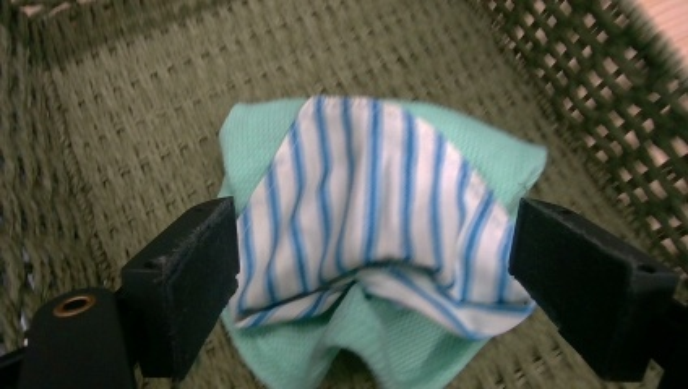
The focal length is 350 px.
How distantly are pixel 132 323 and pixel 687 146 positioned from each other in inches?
7.81

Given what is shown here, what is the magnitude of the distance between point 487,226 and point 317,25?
15.4cm

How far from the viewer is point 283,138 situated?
0.566ft

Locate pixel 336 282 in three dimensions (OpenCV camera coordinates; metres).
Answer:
(-0.002, 0.040, 0.156)

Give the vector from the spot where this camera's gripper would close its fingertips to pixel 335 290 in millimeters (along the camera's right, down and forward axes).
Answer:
(-14, 37, 45)

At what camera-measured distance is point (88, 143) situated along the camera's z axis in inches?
7.65

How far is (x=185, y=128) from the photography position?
19.7 centimetres

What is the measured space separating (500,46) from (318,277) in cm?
17.3

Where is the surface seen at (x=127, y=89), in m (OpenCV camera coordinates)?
(-0.125, -0.061, 0.203)

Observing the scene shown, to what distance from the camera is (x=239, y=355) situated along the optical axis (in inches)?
6.56

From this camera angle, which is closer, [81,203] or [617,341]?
[617,341]

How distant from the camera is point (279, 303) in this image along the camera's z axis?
0.160 m

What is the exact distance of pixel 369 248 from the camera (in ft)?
0.487

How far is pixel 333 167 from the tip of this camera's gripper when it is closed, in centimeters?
5.6

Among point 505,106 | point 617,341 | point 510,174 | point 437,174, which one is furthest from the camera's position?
point 505,106

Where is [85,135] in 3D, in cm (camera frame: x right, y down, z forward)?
(-14.4, -3.3, 19.6)

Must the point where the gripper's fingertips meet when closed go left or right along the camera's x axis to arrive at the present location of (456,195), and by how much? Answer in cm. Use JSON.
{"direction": "right", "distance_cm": 4.0}

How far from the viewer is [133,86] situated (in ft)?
0.670

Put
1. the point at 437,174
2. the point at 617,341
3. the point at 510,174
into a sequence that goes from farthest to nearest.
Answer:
the point at 510,174 > the point at 437,174 > the point at 617,341

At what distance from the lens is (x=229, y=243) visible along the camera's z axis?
91mm

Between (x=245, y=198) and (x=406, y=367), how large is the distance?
108 millimetres

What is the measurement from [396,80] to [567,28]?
86 mm

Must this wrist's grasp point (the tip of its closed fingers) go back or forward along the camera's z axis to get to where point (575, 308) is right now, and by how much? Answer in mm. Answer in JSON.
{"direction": "back", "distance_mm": 38}

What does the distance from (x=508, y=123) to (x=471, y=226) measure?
0.260 feet

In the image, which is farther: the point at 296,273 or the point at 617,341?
the point at 296,273

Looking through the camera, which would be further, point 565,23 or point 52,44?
point 52,44

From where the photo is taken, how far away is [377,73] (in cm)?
20.5
